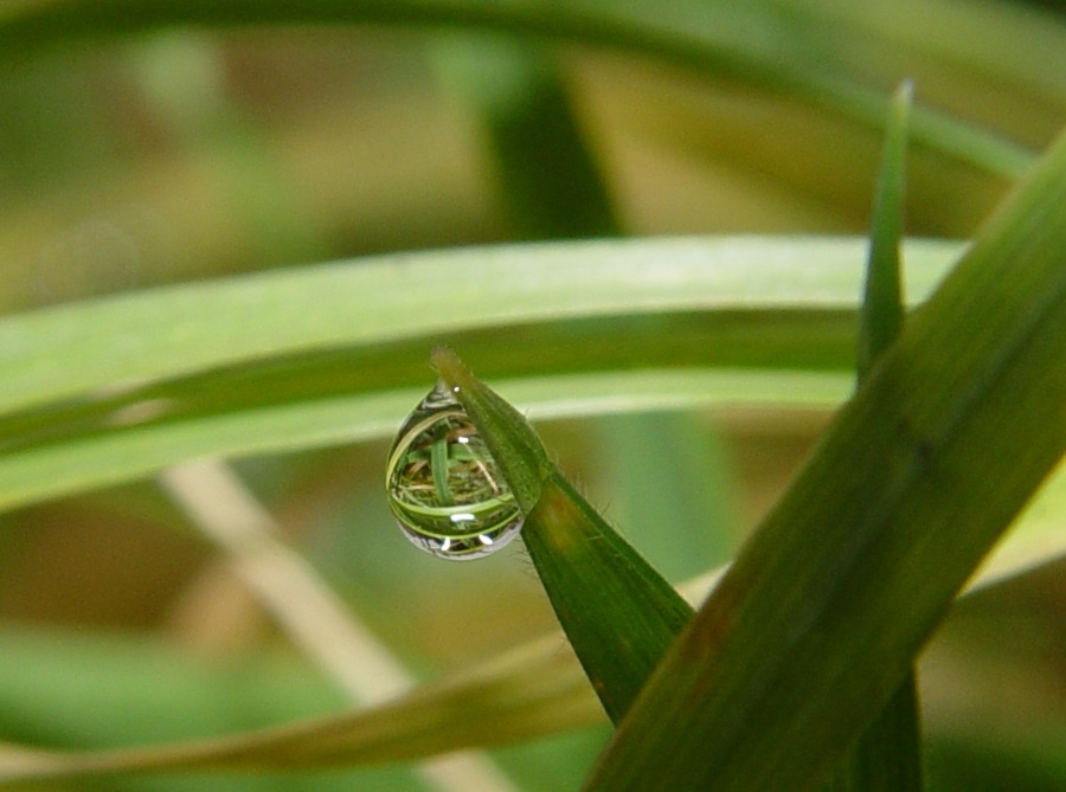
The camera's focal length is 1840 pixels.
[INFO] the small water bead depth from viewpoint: 37 mm
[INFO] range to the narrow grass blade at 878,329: 35 mm
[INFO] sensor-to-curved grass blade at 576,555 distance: 33 mm
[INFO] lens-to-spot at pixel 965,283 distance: 32 mm
